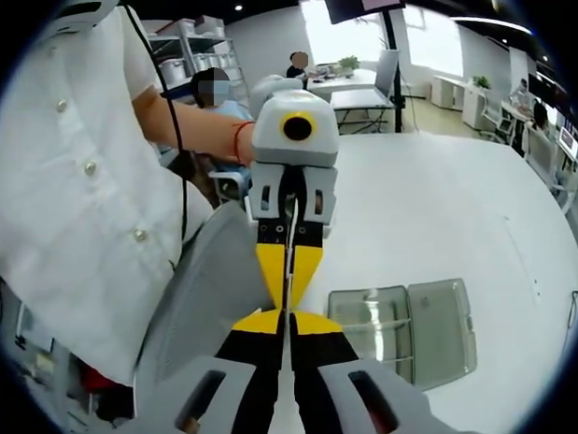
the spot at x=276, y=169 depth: 0.178 m
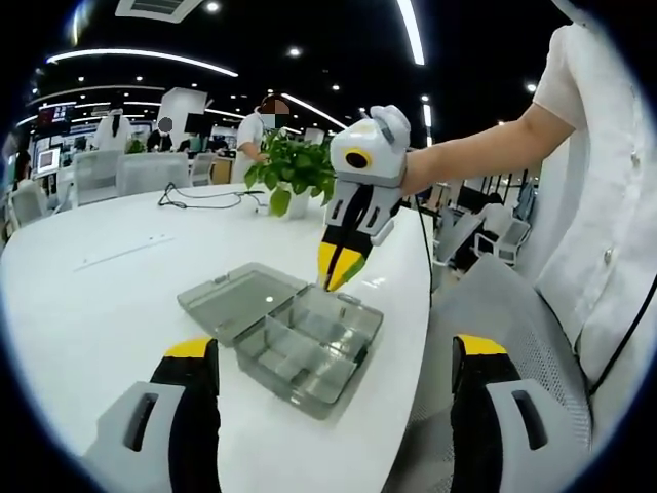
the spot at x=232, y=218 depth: 0.635 m
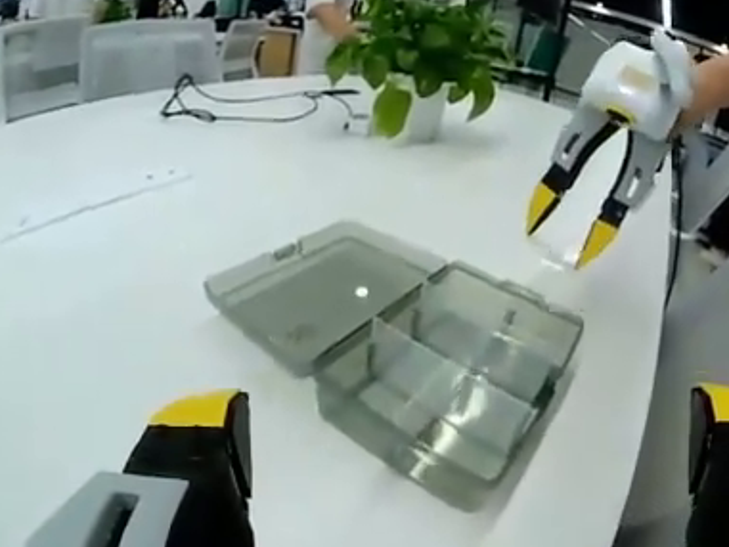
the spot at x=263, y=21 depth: 2.529 m
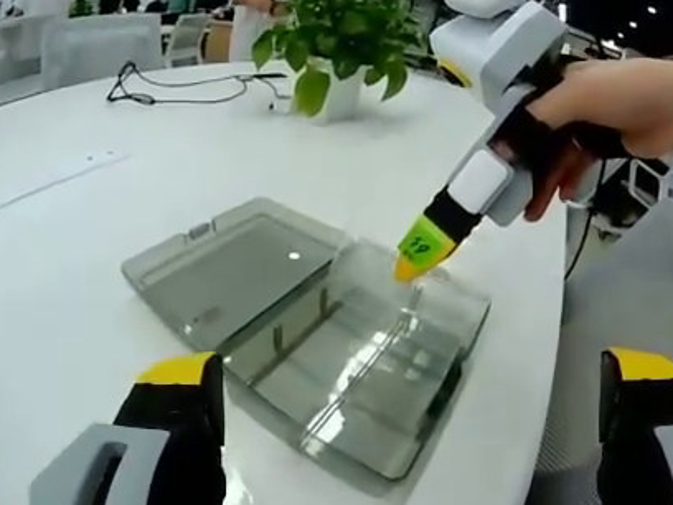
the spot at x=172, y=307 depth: 0.216 m
